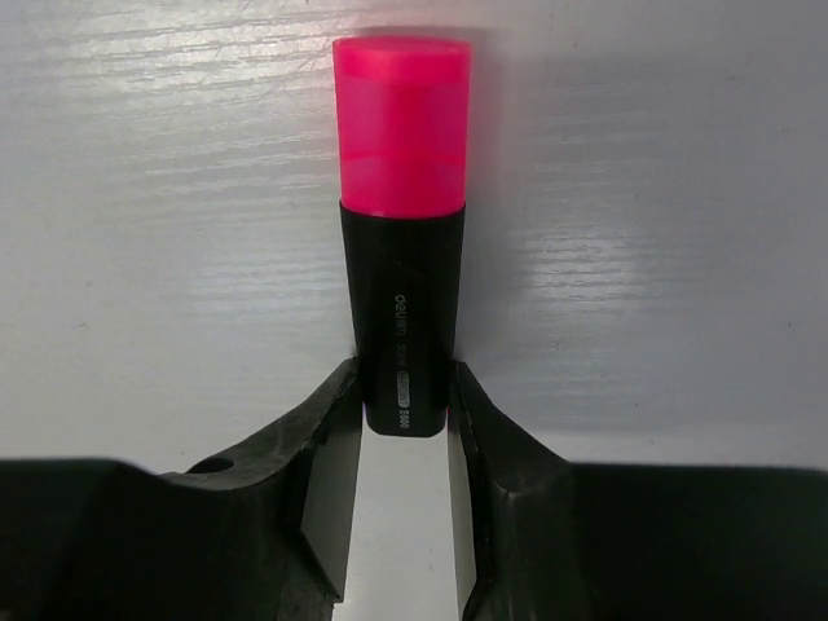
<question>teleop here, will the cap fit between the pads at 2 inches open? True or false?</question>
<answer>True.</answer>
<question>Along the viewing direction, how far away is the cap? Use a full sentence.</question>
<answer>From the viewpoint of this photo, the cap is 3.5 inches away.</answer>
